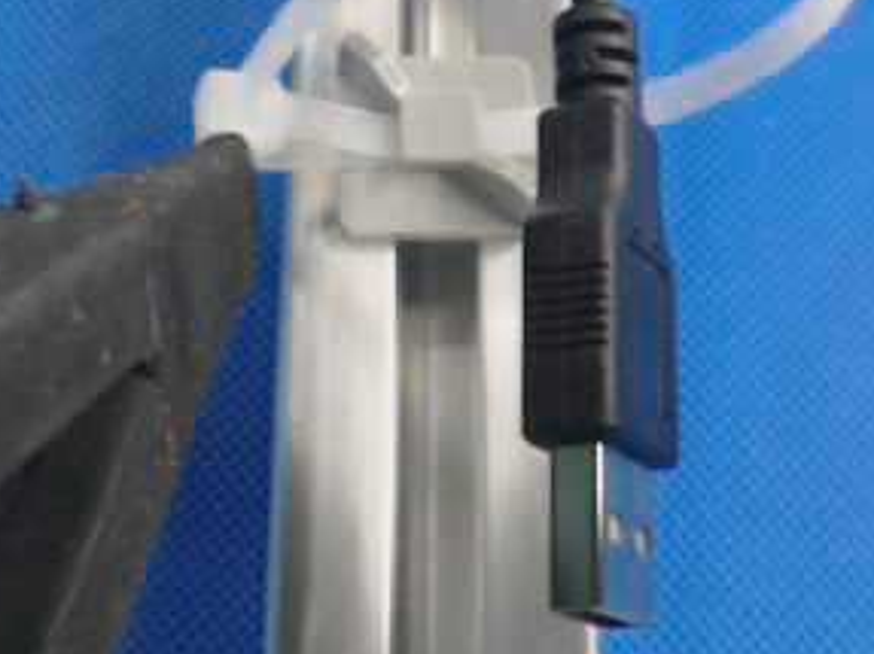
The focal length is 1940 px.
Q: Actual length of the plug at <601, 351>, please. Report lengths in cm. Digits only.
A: 5.0
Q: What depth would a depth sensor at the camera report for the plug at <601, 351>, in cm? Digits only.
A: 14.6
